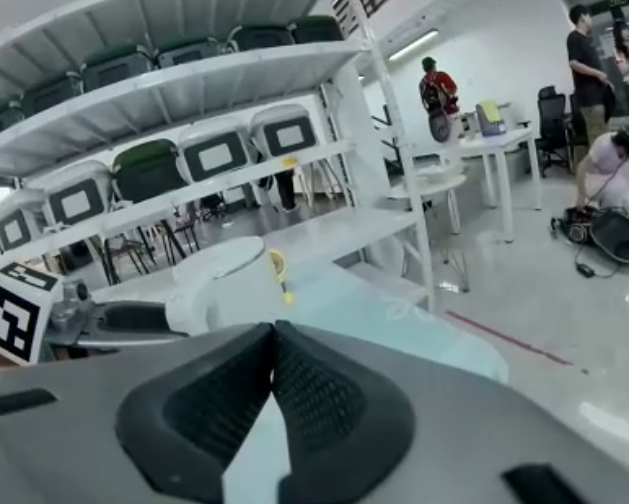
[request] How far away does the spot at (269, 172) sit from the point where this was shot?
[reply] Its depth is about 835 millimeters.
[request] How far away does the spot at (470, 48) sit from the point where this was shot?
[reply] Its depth is about 2968 millimeters.
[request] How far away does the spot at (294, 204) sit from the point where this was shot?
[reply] Its depth is about 4051 millimeters.
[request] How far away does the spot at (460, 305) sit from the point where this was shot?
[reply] Its depth is about 1398 millimeters.
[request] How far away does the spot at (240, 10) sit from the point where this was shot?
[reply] Its depth is about 848 millimeters.
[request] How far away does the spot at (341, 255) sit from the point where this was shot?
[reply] Its depth is about 1058 millimeters.
